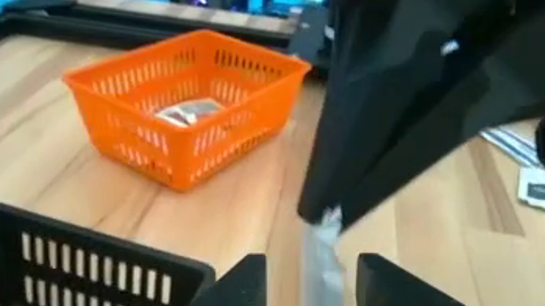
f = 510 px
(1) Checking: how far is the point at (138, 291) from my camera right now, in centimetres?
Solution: 22.4
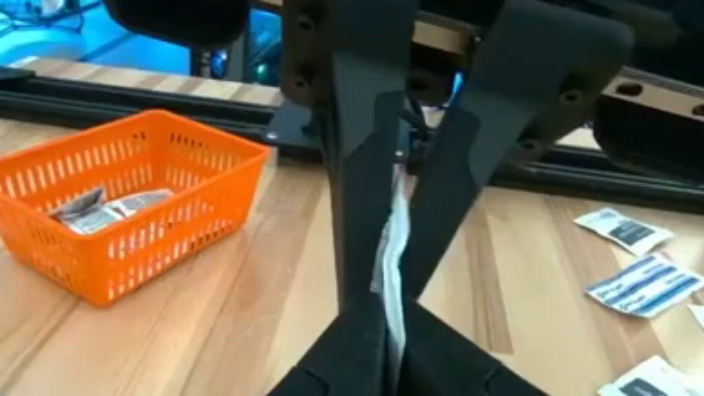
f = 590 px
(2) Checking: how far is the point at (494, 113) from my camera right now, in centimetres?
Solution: 14.3
